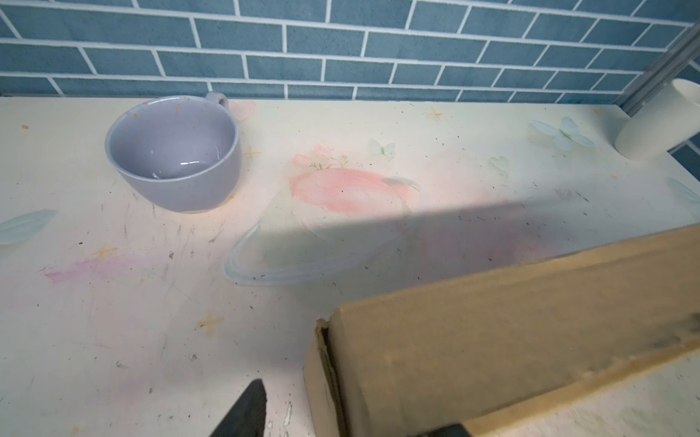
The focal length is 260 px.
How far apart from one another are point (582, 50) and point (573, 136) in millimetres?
149

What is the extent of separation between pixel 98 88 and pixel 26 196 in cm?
21.2

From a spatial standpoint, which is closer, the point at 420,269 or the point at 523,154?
the point at 420,269

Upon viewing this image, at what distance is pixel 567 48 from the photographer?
0.528 meters

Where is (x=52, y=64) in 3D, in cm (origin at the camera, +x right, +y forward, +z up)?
(-42.2, 35.9, 20.5)

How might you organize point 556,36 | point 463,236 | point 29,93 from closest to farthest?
point 463,236, point 29,93, point 556,36

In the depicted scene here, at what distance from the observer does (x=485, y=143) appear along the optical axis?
47.2 centimetres

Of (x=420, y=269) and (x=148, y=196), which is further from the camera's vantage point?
(x=420, y=269)

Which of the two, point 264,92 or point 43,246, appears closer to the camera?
point 43,246

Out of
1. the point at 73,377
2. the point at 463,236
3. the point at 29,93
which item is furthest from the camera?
the point at 29,93

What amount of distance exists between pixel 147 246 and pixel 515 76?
0.679 meters

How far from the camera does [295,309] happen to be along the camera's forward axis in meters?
0.257

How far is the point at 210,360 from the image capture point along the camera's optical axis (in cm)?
21.9

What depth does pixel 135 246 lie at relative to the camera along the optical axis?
260 millimetres

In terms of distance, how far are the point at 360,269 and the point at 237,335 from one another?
13.9 centimetres

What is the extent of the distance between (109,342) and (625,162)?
31.83 inches

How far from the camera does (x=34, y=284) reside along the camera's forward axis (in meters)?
0.223

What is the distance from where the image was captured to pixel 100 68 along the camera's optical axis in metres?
0.376

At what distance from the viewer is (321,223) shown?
0.316 m

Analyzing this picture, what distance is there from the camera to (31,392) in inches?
7.24

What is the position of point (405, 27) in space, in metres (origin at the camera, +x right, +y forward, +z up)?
(0.087, 0.434, 0.282)

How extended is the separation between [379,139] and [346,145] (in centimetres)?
5.8

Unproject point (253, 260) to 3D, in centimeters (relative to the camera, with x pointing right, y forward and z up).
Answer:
(-10.5, 27.6, -4.4)
